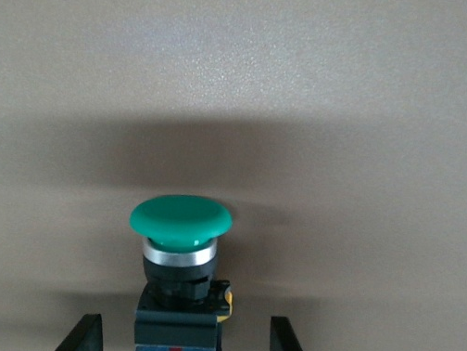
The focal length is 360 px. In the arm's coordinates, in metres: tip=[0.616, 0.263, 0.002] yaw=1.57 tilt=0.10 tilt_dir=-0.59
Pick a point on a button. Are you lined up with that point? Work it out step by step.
Button: at (181, 218)
Going straight down, the gripper lands at: (189, 330)
Error right in the image: about 0.001 m
Error up in the image: about 0.059 m
Image right, in the arm's axes = (cos(yaw), sin(yaw)) = (cos(1.57), sin(1.57)) = (0.001, 1.000)
Image up, in the arm's axes = (-sin(yaw), cos(yaw)) = (-1.000, 0.001)
Move = error right * image right + error up * image up = 0.001 * (0.001, 1.000) + 0.059 * (-1.000, 0.001) = (-0.059, 0.001) m
Target = tip + move = (0.616, 0.263) + (-0.059, 0.001) = (0.557, 0.264) m
Length of the move = sqrt((-0.059)^2 + 0.001^2) = 0.059 m
Lined up (within 0.02 m)? 0.059 >= 0.02, so no
